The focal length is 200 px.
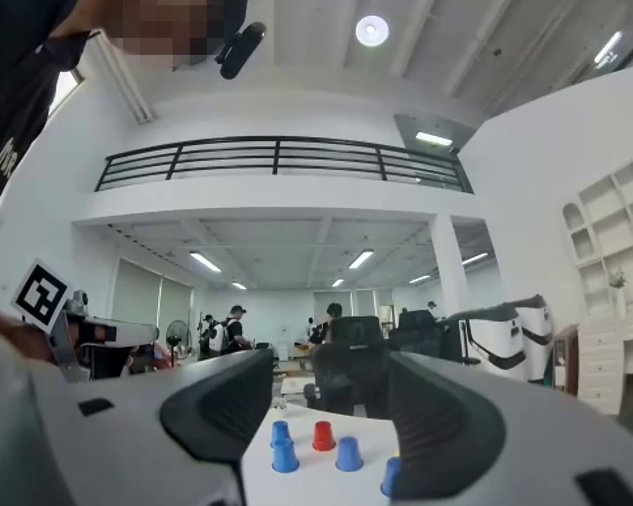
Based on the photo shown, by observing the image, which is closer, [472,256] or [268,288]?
[472,256]

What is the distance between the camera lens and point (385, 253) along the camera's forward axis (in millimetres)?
4365

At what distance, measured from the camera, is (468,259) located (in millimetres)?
4146

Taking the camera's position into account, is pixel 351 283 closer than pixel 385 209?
No

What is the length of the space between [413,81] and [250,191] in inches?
192.03

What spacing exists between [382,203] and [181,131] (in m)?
3.398

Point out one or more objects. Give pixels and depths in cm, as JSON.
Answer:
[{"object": "red cup", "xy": [322, 437], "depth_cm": 43.3}]

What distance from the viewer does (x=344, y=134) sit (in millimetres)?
2954

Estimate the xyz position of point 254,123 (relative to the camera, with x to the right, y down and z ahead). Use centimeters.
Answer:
(-101.5, -208.7, 279.1)

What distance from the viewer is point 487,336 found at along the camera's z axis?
3.843ft

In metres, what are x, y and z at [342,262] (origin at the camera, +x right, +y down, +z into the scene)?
(0.629, 0.224, 4.797)

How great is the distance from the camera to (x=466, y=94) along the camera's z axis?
3.395 meters

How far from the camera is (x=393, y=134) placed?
3.108 metres

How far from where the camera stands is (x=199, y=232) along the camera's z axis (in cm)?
276.3

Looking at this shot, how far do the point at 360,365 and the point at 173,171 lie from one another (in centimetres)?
316.6

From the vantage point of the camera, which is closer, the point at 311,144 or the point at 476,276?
the point at 311,144

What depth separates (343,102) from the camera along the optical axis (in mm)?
3236

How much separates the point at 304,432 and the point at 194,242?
3.683 m
